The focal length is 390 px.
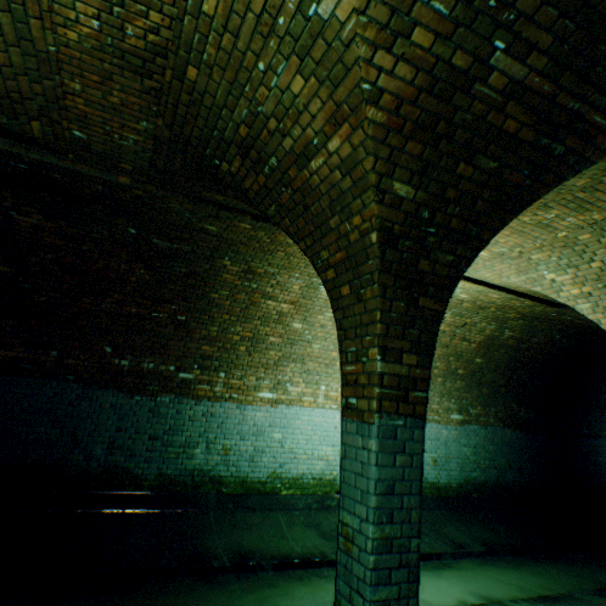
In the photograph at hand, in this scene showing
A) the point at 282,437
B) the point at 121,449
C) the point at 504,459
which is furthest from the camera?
the point at 504,459

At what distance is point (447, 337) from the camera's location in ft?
30.1

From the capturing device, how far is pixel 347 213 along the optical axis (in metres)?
3.05

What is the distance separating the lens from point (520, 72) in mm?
2549

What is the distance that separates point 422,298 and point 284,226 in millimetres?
1545

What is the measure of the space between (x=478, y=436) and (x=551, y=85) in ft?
30.0

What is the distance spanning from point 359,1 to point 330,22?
207 mm

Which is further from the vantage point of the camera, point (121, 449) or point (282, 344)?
point (282, 344)

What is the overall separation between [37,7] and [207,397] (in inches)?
233

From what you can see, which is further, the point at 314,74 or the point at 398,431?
the point at 398,431

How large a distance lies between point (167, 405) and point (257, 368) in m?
1.80

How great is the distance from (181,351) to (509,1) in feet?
21.1

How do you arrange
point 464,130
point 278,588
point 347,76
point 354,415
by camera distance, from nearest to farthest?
point 347,76 < point 464,130 < point 354,415 < point 278,588

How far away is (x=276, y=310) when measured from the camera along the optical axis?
24.7ft

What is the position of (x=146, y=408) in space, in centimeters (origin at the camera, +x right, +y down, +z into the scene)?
(-274, 183, 669)

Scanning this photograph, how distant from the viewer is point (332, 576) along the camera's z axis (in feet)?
19.0

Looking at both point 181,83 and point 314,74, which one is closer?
point 314,74

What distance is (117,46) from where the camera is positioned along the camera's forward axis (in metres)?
2.92

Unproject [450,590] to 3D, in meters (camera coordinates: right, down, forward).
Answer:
(2.14, 4.19, 5.79)

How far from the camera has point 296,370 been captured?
801 cm

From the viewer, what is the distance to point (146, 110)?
3.55 metres

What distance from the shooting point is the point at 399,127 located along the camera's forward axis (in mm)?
2602

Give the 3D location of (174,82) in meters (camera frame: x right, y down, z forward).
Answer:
(-1.07, -1.84, 3.19)
